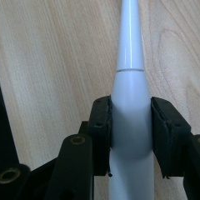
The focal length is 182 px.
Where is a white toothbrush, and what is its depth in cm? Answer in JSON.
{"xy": [130, 53], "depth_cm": 9.3}
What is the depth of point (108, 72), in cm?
12.7
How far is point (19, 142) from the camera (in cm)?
12.8
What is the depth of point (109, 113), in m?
0.09
